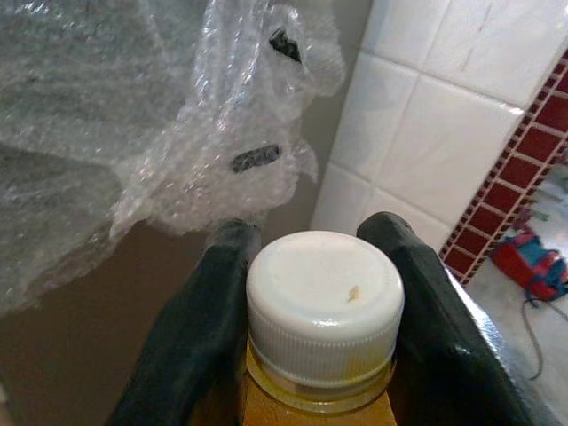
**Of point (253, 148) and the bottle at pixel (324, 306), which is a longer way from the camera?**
My answer is point (253, 148).

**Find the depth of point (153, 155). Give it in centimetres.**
Its depth is about 24.7cm.

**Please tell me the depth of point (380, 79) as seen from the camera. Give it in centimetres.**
Estimated at 63.4cm.

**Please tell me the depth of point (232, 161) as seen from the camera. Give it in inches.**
11.5in.

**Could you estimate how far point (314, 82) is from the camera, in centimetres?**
Around 40.6cm.

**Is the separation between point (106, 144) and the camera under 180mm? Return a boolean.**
False

